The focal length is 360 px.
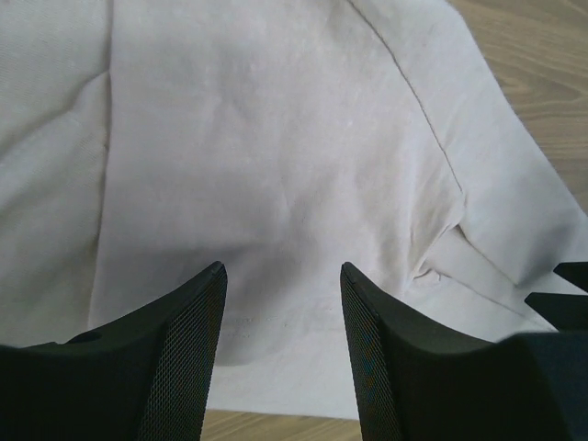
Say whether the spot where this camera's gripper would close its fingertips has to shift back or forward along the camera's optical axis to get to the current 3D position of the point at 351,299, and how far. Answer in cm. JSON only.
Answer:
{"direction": "back", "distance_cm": 3.3}

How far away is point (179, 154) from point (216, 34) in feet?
0.161

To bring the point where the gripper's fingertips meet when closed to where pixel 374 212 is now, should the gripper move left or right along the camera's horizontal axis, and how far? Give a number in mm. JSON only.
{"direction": "right", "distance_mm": 51}

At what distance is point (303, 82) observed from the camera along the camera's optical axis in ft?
0.536

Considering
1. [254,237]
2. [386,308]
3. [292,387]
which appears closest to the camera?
[386,308]

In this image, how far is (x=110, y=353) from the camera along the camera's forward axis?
0.059m

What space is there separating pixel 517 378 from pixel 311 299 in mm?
172

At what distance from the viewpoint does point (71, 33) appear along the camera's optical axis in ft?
0.384

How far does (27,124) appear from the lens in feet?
0.388

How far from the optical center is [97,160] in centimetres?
13.2

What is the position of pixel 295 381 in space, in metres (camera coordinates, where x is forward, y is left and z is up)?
(0.217, 0.001, -0.095)

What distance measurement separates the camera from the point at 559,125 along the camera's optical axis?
28.3cm

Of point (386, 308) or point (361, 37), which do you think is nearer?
point (386, 308)

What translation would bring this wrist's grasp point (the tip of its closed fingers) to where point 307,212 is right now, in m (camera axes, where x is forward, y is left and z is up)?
(0.036, -0.012, 0.025)

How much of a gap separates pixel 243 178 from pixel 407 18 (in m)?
0.118

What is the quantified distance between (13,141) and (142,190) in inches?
1.70

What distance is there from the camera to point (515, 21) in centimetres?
22.3

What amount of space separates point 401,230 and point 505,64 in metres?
0.128

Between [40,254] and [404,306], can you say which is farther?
[40,254]

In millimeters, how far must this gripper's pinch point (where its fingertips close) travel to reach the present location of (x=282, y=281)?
42

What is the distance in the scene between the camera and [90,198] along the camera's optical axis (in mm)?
134

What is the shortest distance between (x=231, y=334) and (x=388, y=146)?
131mm

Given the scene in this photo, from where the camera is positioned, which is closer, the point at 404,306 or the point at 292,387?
the point at 404,306

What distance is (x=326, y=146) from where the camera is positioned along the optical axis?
0.179 metres

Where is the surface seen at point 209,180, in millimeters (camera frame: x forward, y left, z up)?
(155, 38, 19)

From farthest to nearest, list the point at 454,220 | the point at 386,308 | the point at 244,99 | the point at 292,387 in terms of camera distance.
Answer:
the point at 454,220 → the point at 292,387 → the point at 244,99 → the point at 386,308

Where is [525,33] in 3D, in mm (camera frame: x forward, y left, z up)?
(231, -148, 124)
